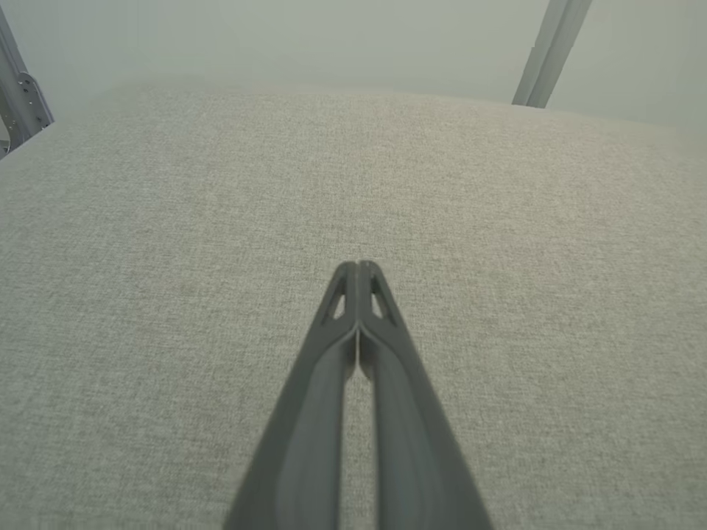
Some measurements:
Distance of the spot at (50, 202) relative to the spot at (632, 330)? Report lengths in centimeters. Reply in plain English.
The spot at (632, 330) and the spot at (50, 202) sit about 35.0 cm from each other.
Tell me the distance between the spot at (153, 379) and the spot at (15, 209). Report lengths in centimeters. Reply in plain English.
The Euclidean distance from the spot at (153, 379) to the spot at (15, 209) measures 16.7 cm.
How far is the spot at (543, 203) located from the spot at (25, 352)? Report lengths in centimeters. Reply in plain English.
Between the spot at (543, 203) and the spot at (25, 352), the distance is 30.8 cm.
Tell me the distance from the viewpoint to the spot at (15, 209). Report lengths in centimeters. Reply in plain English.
The camera's distance to the spot at (15, 209) comes out to 21.4 cm.
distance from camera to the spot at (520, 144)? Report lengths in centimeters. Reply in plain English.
The estimated depth of the spot at (520, 144) from the camera is 31.3 cm.
